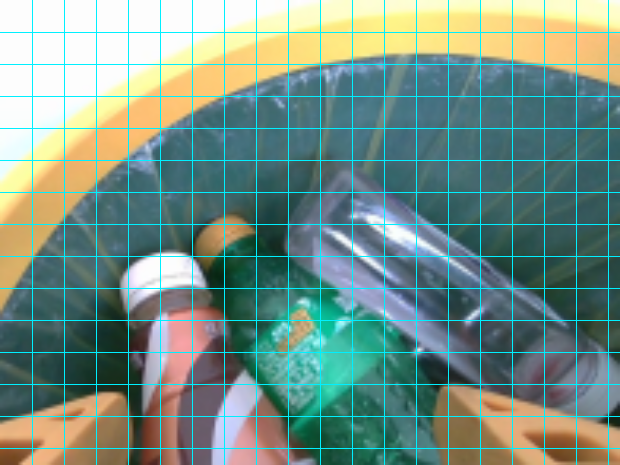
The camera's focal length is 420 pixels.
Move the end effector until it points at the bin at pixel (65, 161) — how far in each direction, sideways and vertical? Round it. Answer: left: 7 cm; up: 4 cm
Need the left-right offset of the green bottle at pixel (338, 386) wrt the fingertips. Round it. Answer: right: 2 cm
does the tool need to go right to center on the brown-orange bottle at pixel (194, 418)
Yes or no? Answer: no
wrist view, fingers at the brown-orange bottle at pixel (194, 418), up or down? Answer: down
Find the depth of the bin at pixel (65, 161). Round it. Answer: 14 cm
